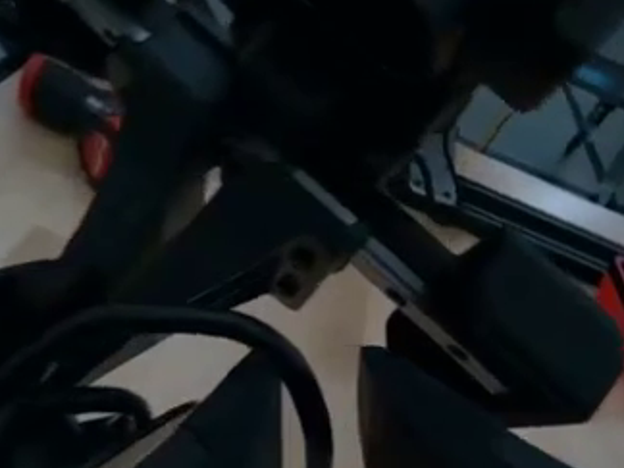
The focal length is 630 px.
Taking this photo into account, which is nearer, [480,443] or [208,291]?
[480,443]

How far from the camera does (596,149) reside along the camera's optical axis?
2968 mm

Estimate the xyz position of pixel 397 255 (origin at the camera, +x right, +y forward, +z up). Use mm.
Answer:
(19, 142, -5)

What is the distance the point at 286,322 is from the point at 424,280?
329 millimetres

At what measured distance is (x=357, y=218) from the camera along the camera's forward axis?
5.51 inches

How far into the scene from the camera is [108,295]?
135mm

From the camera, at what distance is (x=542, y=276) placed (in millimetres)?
133

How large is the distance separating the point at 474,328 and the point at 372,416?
0.05 metres

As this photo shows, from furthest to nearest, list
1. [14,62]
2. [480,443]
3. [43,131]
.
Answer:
[14,62]
[43,131]
[480,443]

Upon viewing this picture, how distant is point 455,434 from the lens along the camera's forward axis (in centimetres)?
7.2

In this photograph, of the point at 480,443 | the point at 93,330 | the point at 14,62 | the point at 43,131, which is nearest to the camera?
the point at 480,443

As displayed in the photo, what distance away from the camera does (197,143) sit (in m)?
0.14

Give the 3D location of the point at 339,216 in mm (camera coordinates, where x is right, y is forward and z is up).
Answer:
(5, 132, 3)

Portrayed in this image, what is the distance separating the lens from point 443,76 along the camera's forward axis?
0.432ft

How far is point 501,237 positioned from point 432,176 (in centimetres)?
51.2

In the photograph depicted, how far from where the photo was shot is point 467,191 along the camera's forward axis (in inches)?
26.88

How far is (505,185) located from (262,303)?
38.6cm

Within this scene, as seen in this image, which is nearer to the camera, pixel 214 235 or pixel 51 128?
pixel 214 235

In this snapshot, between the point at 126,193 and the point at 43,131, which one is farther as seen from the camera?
the point at 43,131

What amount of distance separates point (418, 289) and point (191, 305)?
0.167 ft

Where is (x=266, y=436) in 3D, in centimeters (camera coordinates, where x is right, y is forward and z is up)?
(-0.5, 7.2, -2.4)

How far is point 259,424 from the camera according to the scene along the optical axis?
2.86 inches

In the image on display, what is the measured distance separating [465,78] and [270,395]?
0.259 feet
